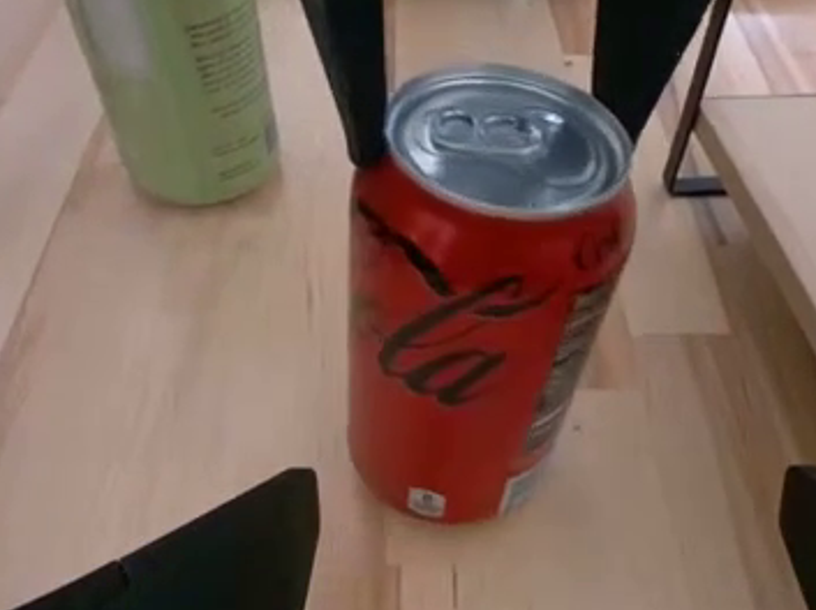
1. First claim: the silver lid at pixel (502, 137) is not nearer the camera than the green can at pixel (162, 10). Second claim: the green can at pixel (162, 10) is not nearer the camera than the silver lid at pixel (502, 137). Which is accurate, the second claim or the first claim?
the second claim
2. Should I advise someone starting from the green can at pixel (162, 10) to search to the left in the image for the red can at pixel (491, 209)?
no
3. Suppose a fan blew on the green can at pixel (162, 10) from the side that faces the centre of the picture. Which way would it get pushed, left or right?
left
4. If a horizontal line swept up the image from its bottom edge, which would it touch first, the green can at pixel (162, 10) or the red can at pixel (491, 209)?
the red can
